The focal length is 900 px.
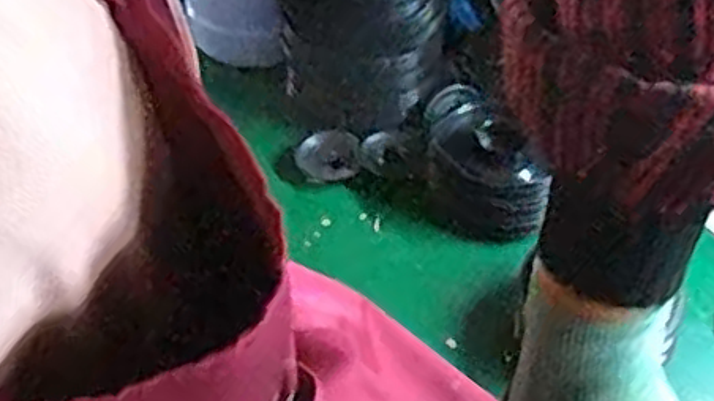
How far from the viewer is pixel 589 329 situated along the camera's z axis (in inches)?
11.32

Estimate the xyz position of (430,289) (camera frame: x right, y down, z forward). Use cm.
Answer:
(6.1, 7.3, 72.2)

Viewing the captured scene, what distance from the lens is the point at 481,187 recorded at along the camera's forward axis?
2.441 feet

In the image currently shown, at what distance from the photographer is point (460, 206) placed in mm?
743

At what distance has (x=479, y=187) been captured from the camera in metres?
0.74

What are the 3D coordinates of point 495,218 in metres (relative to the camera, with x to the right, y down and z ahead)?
(0.115, 0.015, 0.734)

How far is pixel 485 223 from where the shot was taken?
0.73m

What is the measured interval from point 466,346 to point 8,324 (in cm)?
51.8

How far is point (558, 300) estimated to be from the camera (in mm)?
293

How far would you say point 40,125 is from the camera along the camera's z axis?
0.628ft

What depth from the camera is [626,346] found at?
29.0cm

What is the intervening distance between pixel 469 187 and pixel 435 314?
0.371 feet

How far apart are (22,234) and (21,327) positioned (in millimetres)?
26

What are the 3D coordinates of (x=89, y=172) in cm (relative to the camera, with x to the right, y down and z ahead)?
(-5.8, -0.6, 20.3)

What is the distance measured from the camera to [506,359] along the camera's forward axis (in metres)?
0.68
